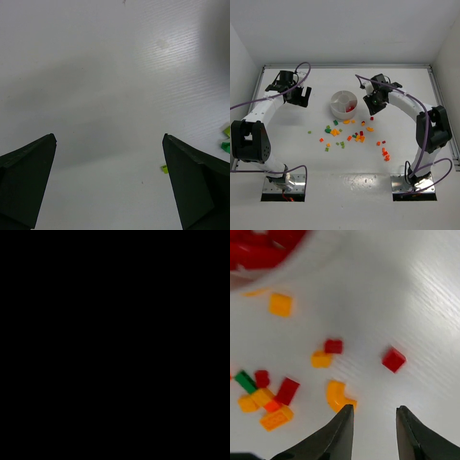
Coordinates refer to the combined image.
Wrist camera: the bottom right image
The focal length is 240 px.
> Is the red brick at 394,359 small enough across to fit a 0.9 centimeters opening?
no
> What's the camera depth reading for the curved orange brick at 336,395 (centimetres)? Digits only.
23.7
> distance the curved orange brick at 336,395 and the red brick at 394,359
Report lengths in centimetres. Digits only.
6.7
